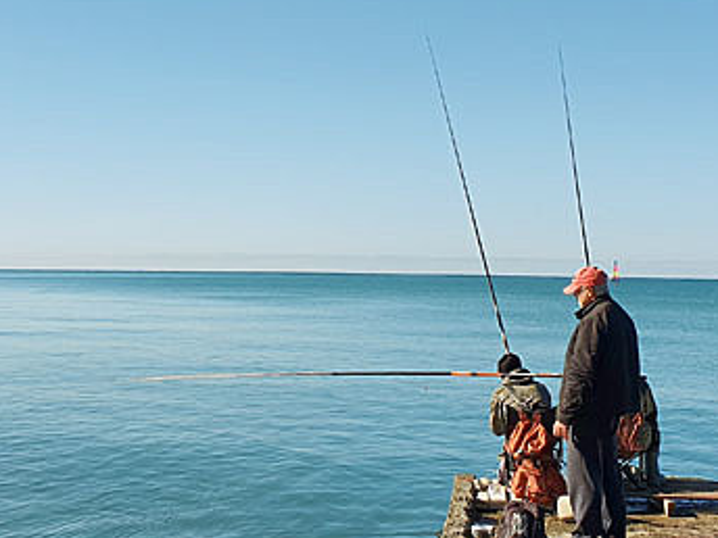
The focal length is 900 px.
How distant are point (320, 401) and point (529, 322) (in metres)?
45.4

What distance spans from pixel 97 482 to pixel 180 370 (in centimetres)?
1675

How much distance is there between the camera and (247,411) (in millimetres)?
21520

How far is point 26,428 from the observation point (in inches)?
714

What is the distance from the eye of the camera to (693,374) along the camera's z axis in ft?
107

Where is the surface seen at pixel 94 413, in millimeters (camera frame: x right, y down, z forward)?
(-6052, 3337, 20215)

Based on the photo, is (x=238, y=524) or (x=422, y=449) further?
(x=422, y=449)

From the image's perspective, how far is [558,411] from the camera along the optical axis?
5977mm

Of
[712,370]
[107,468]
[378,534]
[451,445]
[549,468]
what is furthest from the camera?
[712,370]

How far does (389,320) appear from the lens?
67.9 meters

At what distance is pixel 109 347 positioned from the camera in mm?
38286

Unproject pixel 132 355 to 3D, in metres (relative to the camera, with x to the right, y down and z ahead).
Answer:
(-8.89, 3.42, 34.68)

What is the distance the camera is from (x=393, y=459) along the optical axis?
53.1 feet

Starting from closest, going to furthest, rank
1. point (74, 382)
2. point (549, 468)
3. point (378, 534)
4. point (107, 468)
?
point (549, 468) → point (378, 534) → point (107, 468) → point (74, 382)

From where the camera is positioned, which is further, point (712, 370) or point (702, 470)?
point (712, 370)

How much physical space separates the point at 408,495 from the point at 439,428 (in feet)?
20.2

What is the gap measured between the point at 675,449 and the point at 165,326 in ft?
129

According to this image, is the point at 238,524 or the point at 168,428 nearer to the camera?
the point at 238,524

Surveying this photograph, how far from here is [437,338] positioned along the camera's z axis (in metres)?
49.4

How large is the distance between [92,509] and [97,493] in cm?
95

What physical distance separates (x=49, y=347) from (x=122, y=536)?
92.7 feet

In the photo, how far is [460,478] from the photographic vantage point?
8921 millimetres

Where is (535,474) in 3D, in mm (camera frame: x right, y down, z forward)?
(1297, 1528, 6814)
